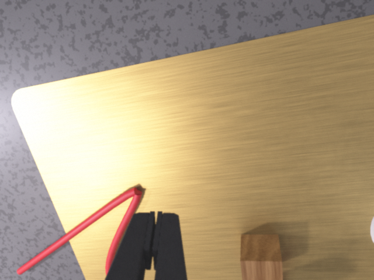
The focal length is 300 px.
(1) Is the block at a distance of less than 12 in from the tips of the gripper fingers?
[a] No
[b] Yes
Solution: [b]
